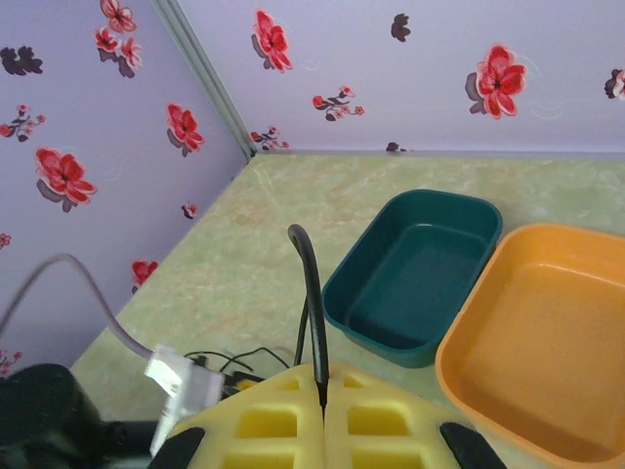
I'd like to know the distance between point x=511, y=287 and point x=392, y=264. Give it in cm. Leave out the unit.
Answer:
16.0
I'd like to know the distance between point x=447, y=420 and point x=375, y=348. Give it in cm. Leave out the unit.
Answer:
36.7
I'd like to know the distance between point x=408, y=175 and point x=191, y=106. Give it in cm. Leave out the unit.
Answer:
51.9
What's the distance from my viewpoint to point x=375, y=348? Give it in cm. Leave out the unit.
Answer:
41.7
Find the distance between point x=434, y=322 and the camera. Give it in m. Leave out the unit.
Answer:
0.469
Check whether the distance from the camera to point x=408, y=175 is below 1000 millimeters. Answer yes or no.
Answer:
Yes
